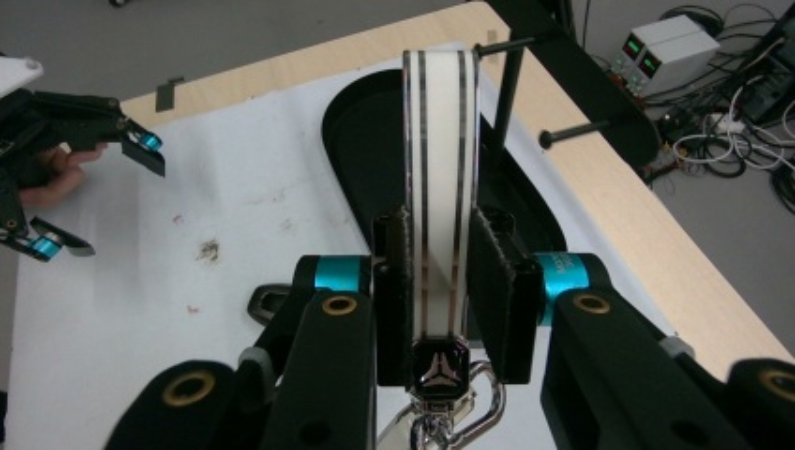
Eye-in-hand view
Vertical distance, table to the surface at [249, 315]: 0.6 inches
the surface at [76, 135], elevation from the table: 3.4 inches
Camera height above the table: 13.3 inches
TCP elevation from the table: 9.3 inches
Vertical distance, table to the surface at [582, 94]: 7.5 inches
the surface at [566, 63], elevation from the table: 7.7 inches
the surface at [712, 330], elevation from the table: 0.0 inches
